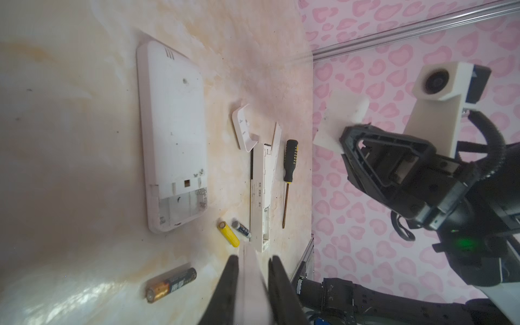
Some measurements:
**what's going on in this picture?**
a white handheld device, some batteries and a few small items are laid out on a shiny tabletop, with a black robot arm on the right in front of a pink patterned backdrop.

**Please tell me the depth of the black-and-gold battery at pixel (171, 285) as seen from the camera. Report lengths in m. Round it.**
It's about 0.14 m away.

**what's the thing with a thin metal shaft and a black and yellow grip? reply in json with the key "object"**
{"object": "screwdriver"}

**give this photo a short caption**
robot workspace with small electronics

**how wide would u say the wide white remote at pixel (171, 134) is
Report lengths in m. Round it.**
Best guess: 0.05 m.

